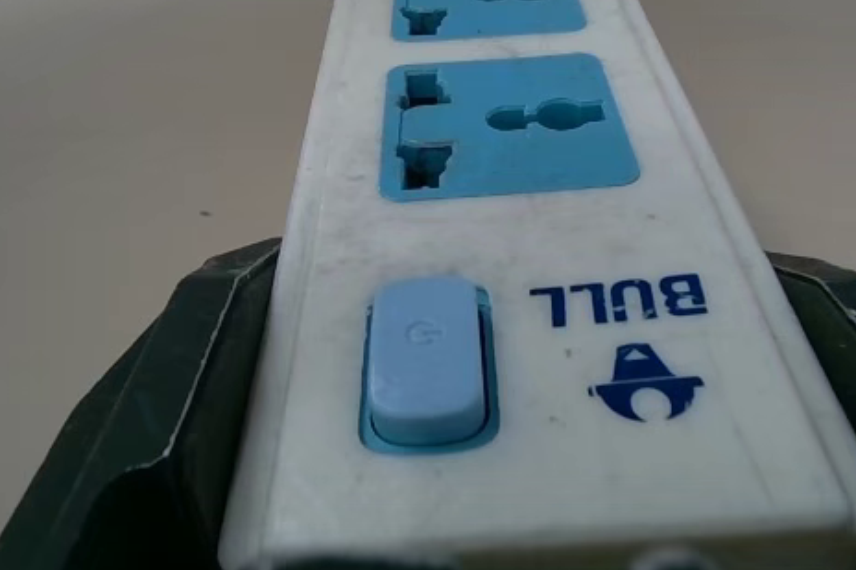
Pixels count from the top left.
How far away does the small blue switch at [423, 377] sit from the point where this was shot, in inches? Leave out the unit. 2.6
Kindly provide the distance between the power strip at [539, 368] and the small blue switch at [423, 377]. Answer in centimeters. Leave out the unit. 1.2
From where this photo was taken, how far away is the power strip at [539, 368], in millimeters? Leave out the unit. 70
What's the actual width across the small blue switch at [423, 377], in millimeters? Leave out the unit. 10
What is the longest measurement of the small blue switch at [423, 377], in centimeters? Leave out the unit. 1.6
